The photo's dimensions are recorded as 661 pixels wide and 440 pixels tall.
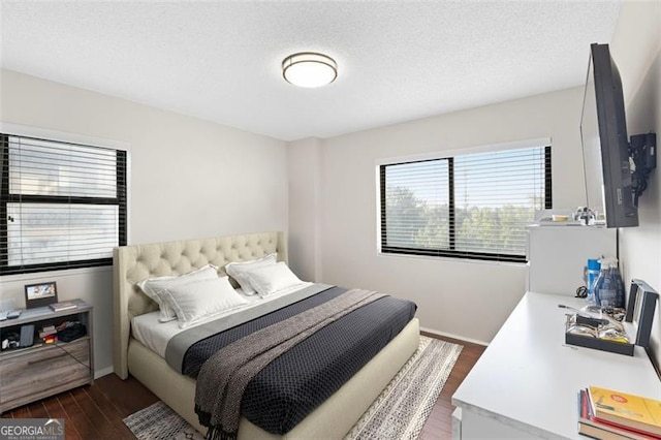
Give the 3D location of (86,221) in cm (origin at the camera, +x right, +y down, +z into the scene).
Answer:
(-213, 1, 253)

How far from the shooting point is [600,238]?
186cm

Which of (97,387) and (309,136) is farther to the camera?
(309,136)

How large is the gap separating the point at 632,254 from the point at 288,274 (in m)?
2.88

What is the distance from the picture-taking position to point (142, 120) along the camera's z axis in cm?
282

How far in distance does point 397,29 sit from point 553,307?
188 centimetres

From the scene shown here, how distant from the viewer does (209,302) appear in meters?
2.54

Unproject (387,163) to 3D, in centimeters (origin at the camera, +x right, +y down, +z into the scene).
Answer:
(72, -71, 366)

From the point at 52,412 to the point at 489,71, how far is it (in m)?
4.06

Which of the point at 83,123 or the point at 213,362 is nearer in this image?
the point at 213,362

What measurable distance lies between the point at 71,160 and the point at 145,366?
182 centimetres

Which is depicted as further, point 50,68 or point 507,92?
point 507,92

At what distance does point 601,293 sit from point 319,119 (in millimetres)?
2851

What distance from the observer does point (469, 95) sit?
2.70 meters

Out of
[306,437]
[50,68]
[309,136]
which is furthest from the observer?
[309,136]

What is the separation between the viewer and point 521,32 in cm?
176

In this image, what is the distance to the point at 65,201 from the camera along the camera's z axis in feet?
7.94

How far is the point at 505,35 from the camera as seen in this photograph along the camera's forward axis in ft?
5.87

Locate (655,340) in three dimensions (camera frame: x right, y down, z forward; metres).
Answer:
(1.20, 0.44, 1.07)

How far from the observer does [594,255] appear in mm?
1870

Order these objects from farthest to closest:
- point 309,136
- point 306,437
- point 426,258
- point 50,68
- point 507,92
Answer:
1. point 309,136
2. point 426,258
3. point 507,92
4. point 50,68
5. point 306,437

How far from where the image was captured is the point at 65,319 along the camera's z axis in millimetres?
2389

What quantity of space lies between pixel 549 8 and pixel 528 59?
556 millimetres
